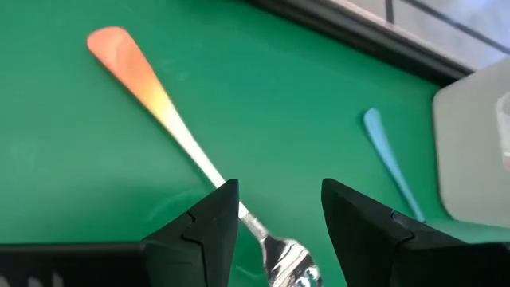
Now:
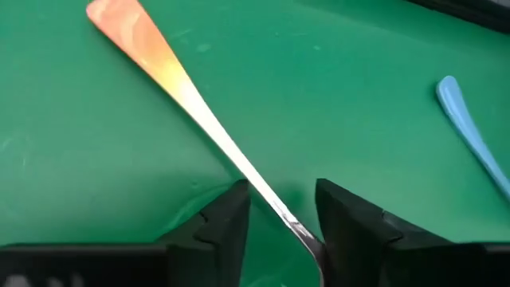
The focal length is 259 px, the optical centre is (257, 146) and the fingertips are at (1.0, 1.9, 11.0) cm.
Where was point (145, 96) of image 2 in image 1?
[132, 114]
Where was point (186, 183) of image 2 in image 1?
[163, 186]
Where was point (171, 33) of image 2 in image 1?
[157, 64]
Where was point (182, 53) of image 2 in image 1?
[165, 80]
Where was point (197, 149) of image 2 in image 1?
[173, 159]
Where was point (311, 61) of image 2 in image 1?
[266, 90]
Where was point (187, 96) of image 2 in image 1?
[169, 117]
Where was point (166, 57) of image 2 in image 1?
[152, 83]
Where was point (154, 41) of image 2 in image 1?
[143, 72]
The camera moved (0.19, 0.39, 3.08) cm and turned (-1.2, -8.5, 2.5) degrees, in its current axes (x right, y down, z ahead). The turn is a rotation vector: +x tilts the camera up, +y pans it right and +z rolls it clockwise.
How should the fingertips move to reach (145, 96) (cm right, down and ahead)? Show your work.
Match in image 1: (132, 114)
Lens distortion: small
Corrected for the turn = (132, 114) rotated by (1.2, 8.5, -2.5) degrees = (175, 115)
Disparity in x = 175 - 145 = 30 px
Pixels from centre = 175 - 257 = -82 px
Depth = (focal length × move right - pixels from centre × move ahead) / disparity = (259 × 0.19 - (-82) × 3.08) / 30 = (49.21 - (-252.56)) / 30 = 301.77 / 30 = 10.1 cm
Right of the camera = (x - centre x) × depth / focal length = (145 - 257) × 10.1 / 259 = -4.4 cm
Down from the camera = (y - centre y) × depth / focal length = (96 - 146) × 10.1 / 259 = -1.9 cm
From the fingertips = (right, down, depth) - fingertips = (-4.4, -1.9, 10.1) - (1.0, 1.9, 11.0) = (-5.4, -3.8, -0.9) cm
Between the fingers? no
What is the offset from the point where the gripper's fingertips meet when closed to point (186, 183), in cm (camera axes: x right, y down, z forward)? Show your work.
Match in image 1: (163, 186)
Lens distortion: small
Corrected for the turn = (163, 186) rotated by (1.2, 8.5, -2.5) degrees = (206, 182)
Disparity in x = 206 - 186 = 20 px
Pixels from centre = 206 - 257 = -51 px
Depth = (focal length × move right - pixels from centre × move ahead) / disparity = (259 × 0.19 - (-51) × 3.08) / 20 = (49.21 - (-157.08)) / 20 = 206.29 / 20 = 10.3 cm
Right of the camera = (x - centre x) × depth / focal length = (186 - 257) × 10.3 / 259 = -2.8 cm
Down from the camera = (y - centre y) × depth / focal length = (183 - 146) × 10.3 / 259 = 1.5 cm
From the fingertips = (right, down, depth) - fingertips = (-2.8, 1.5, 10.3) - (1.0, 1.9, 11.0) = (-3.8, -0.4, -0.7) cm
Between the fingers? maybe
